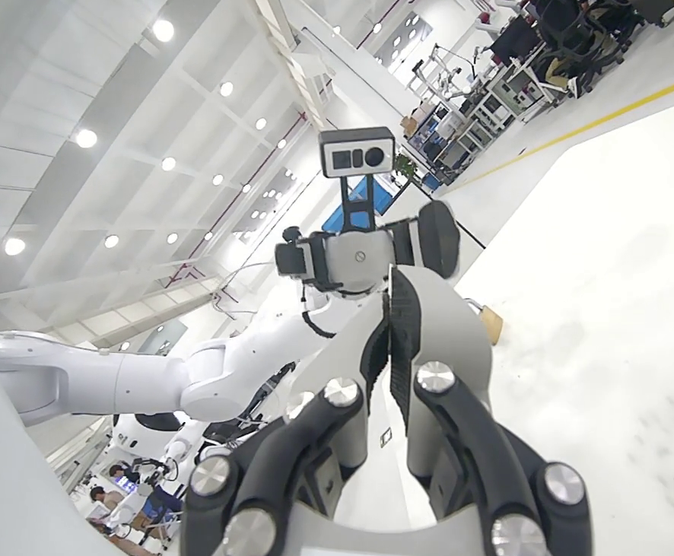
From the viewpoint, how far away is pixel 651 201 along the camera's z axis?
1.122 ft

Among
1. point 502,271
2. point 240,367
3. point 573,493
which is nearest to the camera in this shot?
point 573,493

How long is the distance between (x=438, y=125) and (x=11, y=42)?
5.019 meters

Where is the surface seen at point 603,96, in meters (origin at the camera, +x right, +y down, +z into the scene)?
(2.461, -1.689, 3.127)

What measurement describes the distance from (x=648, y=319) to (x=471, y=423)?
277 mm

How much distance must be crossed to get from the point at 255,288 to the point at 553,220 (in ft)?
20.586

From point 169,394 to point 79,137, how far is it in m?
4.303

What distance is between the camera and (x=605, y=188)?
443 mm

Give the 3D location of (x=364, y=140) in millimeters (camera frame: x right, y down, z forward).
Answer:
(24, -121, 317)

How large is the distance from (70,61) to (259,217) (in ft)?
12.304

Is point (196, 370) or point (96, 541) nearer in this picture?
point (96, 541)

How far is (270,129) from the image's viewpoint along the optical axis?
637.3 cm

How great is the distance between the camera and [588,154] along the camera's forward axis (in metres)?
0.563

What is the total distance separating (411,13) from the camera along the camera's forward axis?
6169mm

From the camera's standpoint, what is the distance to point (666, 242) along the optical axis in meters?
0.289

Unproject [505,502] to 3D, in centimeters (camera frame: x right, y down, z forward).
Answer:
(2.8, 3.8, 5.7)

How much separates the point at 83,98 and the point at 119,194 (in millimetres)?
1533

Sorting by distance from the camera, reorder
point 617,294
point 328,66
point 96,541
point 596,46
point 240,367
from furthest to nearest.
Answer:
point 328,66
point 596,46
point 240,367
point 96,541
point 617,294

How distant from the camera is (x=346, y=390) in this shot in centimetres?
8.5

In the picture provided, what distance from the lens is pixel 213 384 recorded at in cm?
49.9

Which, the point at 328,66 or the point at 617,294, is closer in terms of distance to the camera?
the point at 617,294

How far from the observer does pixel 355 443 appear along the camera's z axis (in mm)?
86
